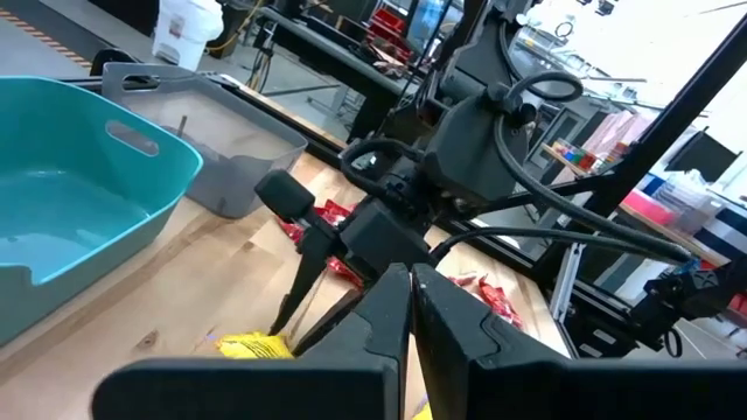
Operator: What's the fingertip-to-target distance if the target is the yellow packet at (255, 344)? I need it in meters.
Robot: roughly 0.184 m
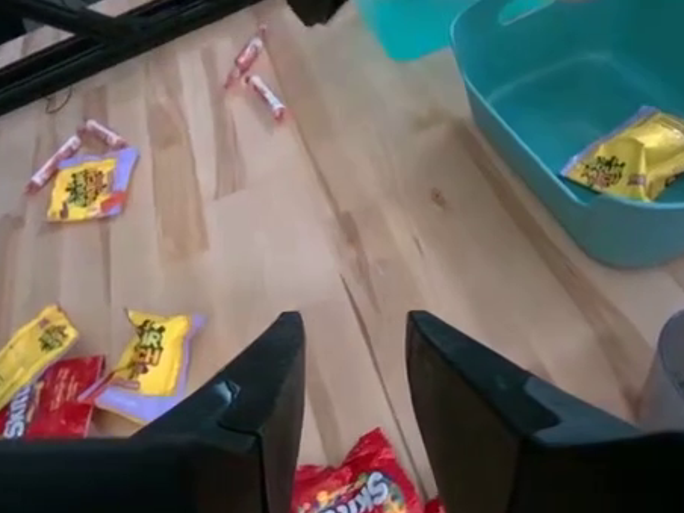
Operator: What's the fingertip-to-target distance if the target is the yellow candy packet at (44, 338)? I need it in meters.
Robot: roughly 0.330 m
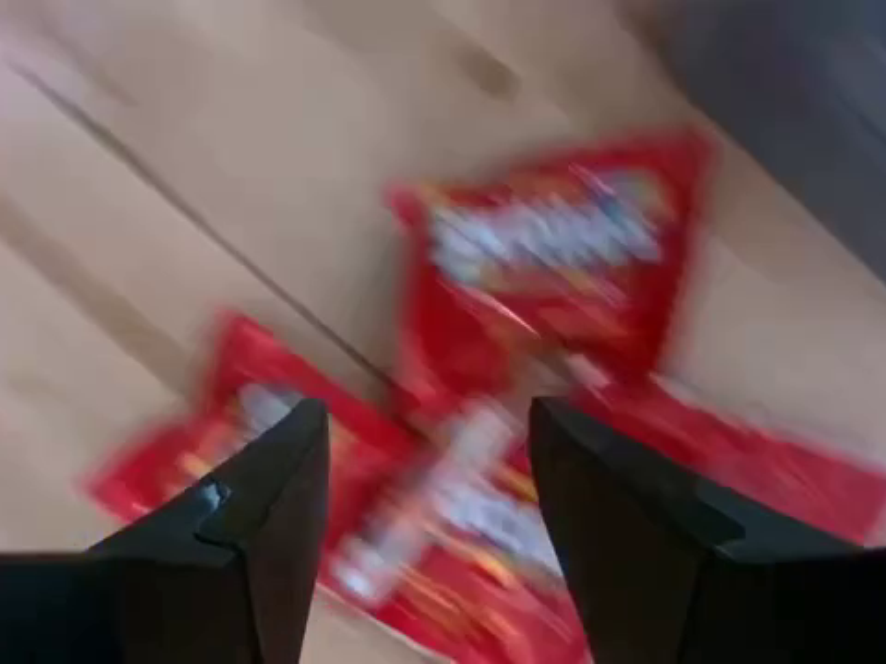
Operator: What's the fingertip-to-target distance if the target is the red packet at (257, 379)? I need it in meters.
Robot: roughly 0.069 m
